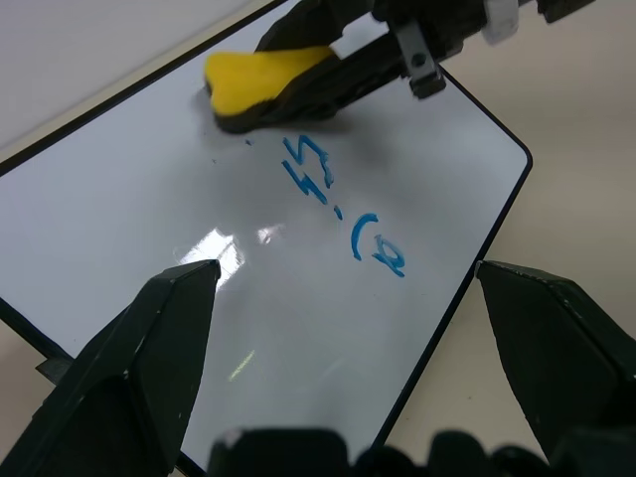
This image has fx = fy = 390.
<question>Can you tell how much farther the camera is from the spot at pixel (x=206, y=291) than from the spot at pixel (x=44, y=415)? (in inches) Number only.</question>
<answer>1.7</answer>
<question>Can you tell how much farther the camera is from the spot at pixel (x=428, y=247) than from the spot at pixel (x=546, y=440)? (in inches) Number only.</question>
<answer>5.0</answer>
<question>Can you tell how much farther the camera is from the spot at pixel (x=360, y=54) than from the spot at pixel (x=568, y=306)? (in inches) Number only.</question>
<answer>3.7</answer>
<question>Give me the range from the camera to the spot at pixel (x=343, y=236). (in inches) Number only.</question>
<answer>7.3</answer>
